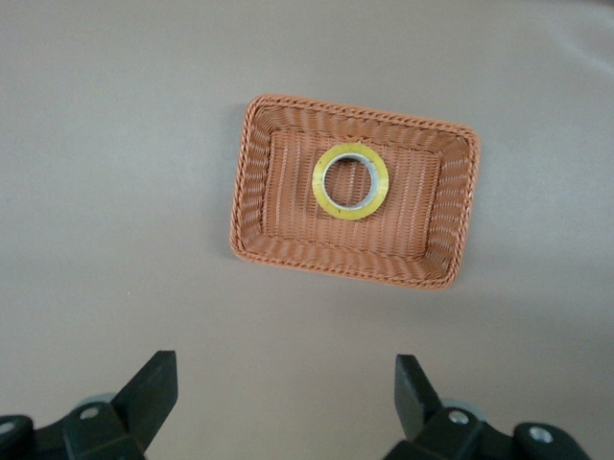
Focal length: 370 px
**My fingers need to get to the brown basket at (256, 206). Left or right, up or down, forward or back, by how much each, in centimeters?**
left by 7.6 / up by 6.8 / forward by 43.7

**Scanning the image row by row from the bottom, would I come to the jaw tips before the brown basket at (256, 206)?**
yes

